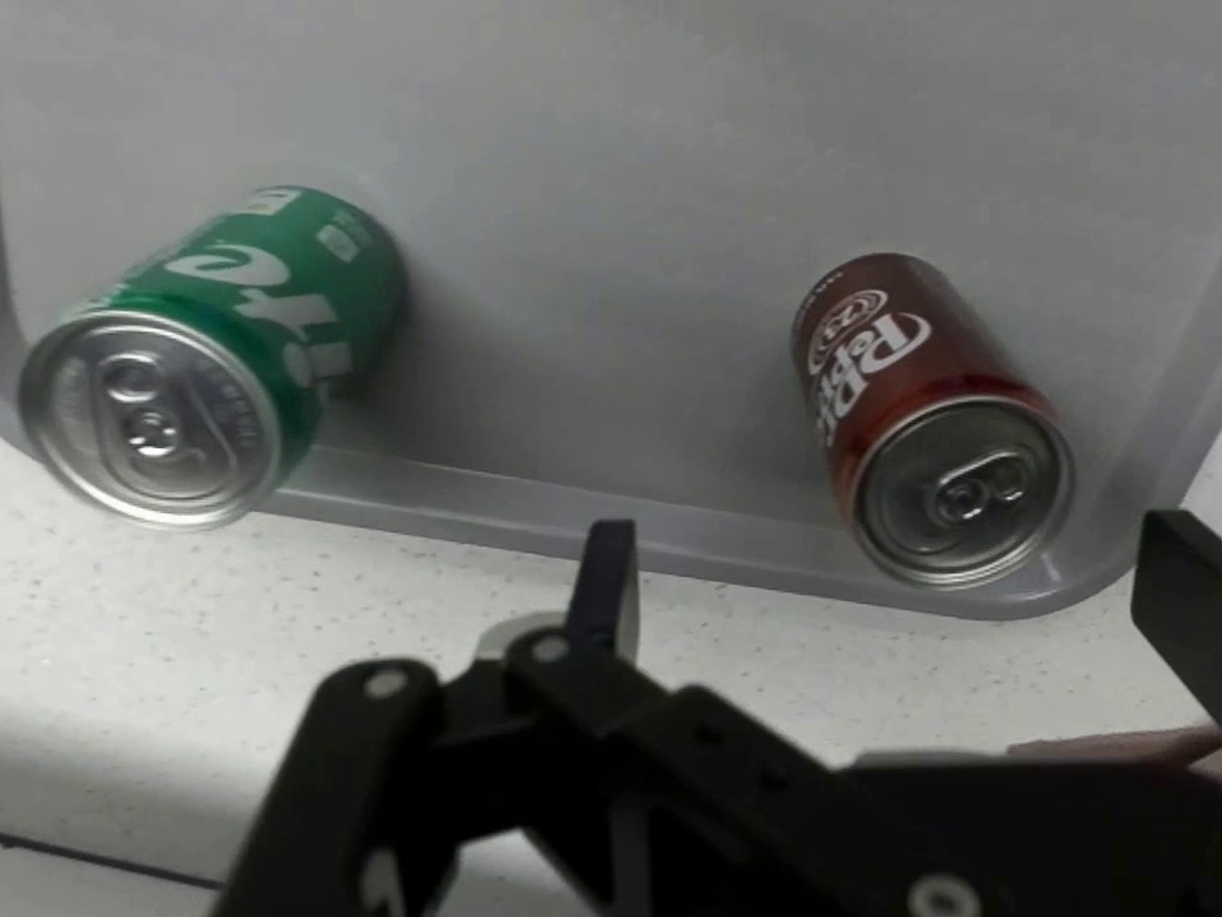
How far should the jaws open to grab the Dr Pepper can at <932, 414>? -> To grasp the Dr Pepper can at <932, 414>, the gripper must open about 5.0 cm.
In this picture, how far from the camera is the Dr Pepper can at <932, 414>? -> Along the camera's viewing axis, the Dr Pepper can at <932, 414> is 21.2 cm out.
